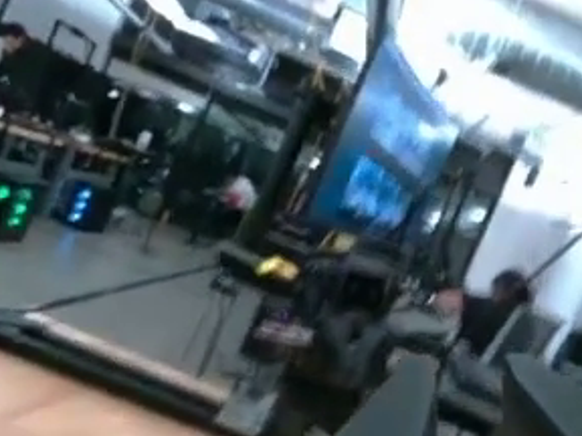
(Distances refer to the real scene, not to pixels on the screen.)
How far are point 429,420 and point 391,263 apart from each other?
581mm

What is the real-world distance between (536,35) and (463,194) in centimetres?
122.8

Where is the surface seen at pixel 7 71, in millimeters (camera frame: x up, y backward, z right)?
(871, -4343, -1672)

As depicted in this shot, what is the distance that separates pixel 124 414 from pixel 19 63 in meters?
4.111

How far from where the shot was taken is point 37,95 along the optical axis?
14.771ft

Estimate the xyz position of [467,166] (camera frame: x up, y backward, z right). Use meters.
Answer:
(0.355, -4.397, 1.223)

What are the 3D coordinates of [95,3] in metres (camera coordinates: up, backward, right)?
(1.523, -5.062, -1.346)

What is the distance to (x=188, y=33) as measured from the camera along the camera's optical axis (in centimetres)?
515.8

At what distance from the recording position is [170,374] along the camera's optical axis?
2.781 feet

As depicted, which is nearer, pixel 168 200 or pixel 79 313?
pixel 79 313

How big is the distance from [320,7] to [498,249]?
229.5cm

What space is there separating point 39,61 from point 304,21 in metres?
1.835

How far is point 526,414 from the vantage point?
83 mm

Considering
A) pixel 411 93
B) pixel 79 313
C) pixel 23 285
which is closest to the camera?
pixel 411 93

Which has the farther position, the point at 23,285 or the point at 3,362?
the point at 23,285

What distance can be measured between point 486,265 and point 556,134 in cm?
110.2

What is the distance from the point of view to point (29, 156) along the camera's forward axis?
4.363m

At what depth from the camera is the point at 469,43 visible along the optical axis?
4.573 m

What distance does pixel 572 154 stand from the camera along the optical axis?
4.360m

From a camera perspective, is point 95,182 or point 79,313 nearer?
point 79,313

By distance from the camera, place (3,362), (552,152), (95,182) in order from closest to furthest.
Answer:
(3,362)
(552,152)
(95,182)

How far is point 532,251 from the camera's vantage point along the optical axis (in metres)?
4.163

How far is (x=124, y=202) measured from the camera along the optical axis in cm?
510.7
